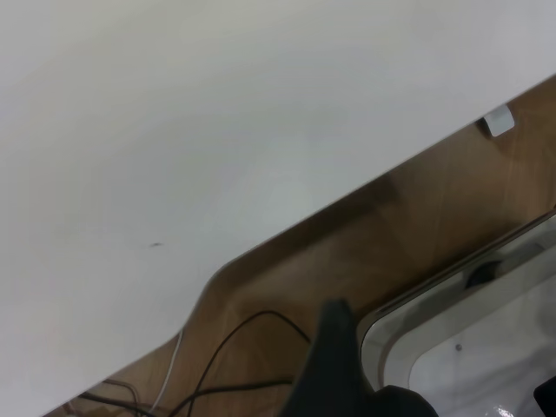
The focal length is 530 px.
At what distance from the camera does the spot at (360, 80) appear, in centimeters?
I'd say 36.6 cm.
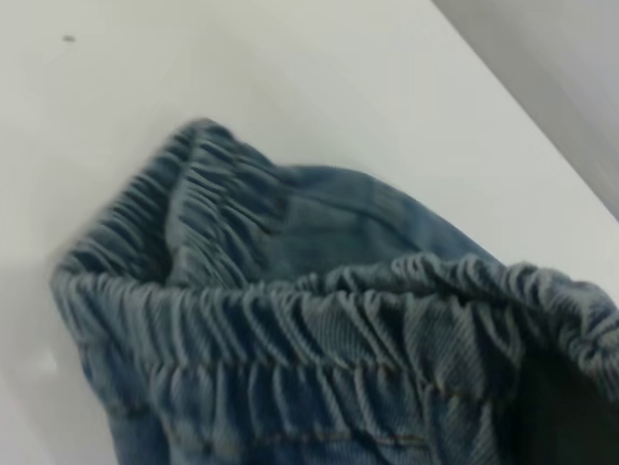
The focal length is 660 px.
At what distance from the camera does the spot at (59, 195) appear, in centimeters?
I'd say 20.9 cm.
